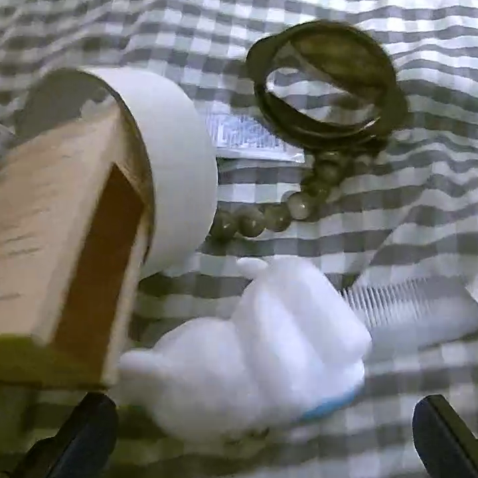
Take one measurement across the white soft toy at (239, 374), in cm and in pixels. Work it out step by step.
Physical size ≈ 6.8 cm
Endpoints: (166, 434), (340, 293)
Size in pixels = √((340 − 166)² + (434 − 293)²) = 224 px
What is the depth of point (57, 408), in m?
0.126
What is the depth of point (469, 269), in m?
0.159
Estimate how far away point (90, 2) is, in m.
0.192
